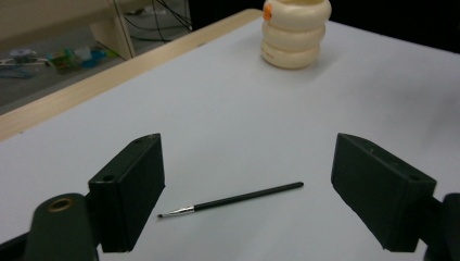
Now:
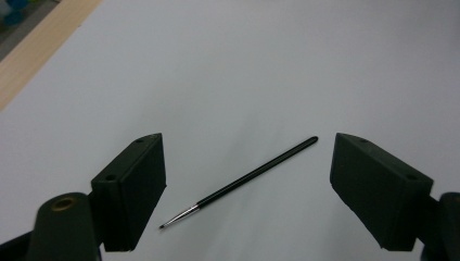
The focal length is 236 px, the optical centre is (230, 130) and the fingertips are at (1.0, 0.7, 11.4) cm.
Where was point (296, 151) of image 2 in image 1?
[285, 189]
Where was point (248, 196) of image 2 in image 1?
[242, 212]
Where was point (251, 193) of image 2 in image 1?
[244, 210]
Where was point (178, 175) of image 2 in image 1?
[178, 184]
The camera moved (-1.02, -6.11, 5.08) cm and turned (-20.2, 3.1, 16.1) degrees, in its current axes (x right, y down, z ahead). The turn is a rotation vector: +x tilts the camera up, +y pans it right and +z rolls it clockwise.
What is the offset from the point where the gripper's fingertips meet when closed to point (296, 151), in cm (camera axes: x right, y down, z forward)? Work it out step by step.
Same point in image 1: (285, 189)
Lens distortion: small
Corrected for the turn = (285, 189) rotated by (20.2, -3.1, -16.1) degrees = (273, 90)
Parallax in y = 90 - 151 = -61 px
Pixels from centre = 90 - 130 = -40 px
Depth = (focal length · move down - pixels from centre · move ahead) / parallax = (236 · (-6.11) - (-40) · 5.08) / (-61) = (-1441.96 - (-203.2)) / (-61) = -1238.76 / (-61) = 20.3 cm
Right of the camera = (x - centre x) · depth / focal length = (296 - 230) · 20.3 / 236 = 5.7 cm
Down from the camera = (y - centre y) · depth / focal length = (151 - 130) · 20.3 / 236 = 1.8 cm
Offset = (right, down, depth) - fingertips = (5.7, 1.8, 20.3) - (1.0, 0.7, 11.4) = (4.7, 1.1, 8.9) cm
Would closing now pinch that exact spot? no
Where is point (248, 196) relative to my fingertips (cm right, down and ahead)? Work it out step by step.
Same point in image 1: (242, 212)
Lens distortion: small
Corrected for the turn = (242, 212) rotated by (20.2, -3.1, -16.1) degrees = (239, 122)
Parallax in y = 122 - 196 = -74 px
Pixels from centre = 122 - 130 = -8 px
Depth = (focal length · move down - pixels from centre · move ahead) / parallax = (236 · (-6.11) - (-8) · 5.08) / (-74) = (-1441.96 - (-40.64)) / (-74) = -1401.32 / (-74) = 18.9 cm
Right of the camera = (x - centre x) · depth / focal length = (248 - 230) · 18.9 / 236 = 1.4 cm
Down from the camera = (y - centre y) · depth / focal length = (196 - 130) · 18.9 / 236 = 5.3 cm
Offset = (right, down, depth) - fingertips = (1.4, 5.3, 18.9) - (1.0, 0.7, 11.4) = (0.4, 4.6, 7.5) cm
Would closing now pinch that exact spot? no
